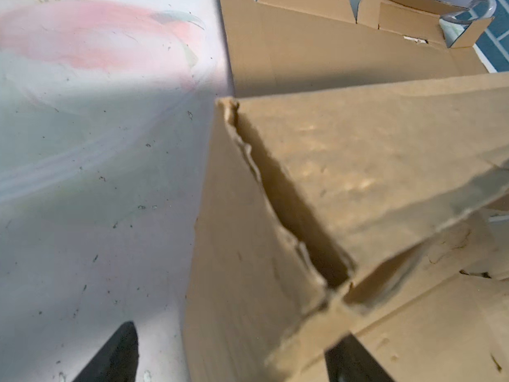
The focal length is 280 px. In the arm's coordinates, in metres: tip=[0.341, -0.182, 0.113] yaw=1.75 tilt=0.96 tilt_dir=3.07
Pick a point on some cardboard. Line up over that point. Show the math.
Cardboard: at (344, 174)
Spot straight below the gripper: (171, 325)
Offset right in the picture ≈ 0.009 m
Offset up in the picture ≈ 0.032 m
Picture right, in the arm's axes = (cos(yaw), sin(yaw)) = (cos(1.75), sin(1.75)) = (-0.178, 0.984)
Picture up, in the arm's axes = (-sin(yaw), cos(yaw)) = (-0.984, -0.178)
Move = offset right × picture right + offset up × picture up = 0.009 × (-0.178, 0.984) + 0.032 × (-0.984, -0.178) = (-0.033, 0.003) m
Target = tip + move = (0.341, -0.182) + (-0.033, 0.003) = (0.308, -0.179) m
Distance to move = √((-0.033)² + 0.003²) = 0.033 m
Lined up before the move (within 0.02 m)? 0.033 ≥ 0.02, so no
